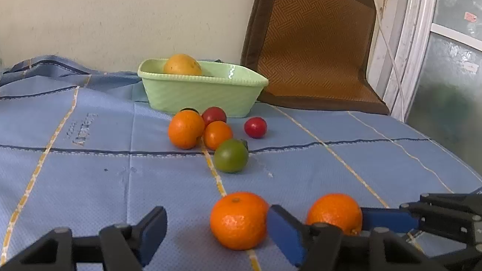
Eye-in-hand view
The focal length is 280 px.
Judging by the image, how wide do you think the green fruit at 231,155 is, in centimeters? Approximately 3.1cm.
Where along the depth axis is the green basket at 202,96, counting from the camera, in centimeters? Approximately 33.9cm.
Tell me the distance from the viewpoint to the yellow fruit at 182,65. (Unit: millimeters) Approximately 415mm.
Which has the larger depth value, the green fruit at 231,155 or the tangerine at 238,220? The green fruit.
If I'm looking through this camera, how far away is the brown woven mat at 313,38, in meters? Approximately 0.549m.
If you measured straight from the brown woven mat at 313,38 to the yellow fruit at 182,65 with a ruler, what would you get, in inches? Approximately 12.5in.
